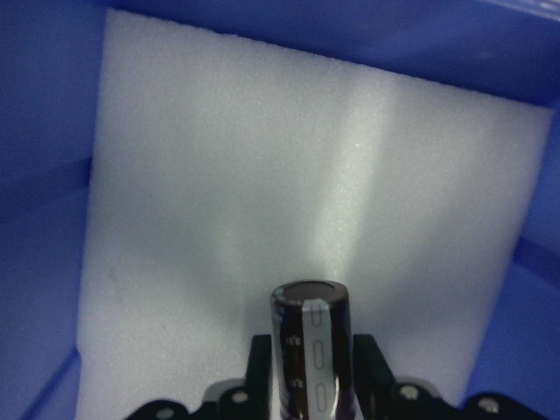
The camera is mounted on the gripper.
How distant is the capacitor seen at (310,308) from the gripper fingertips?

roughly 1.2 inches

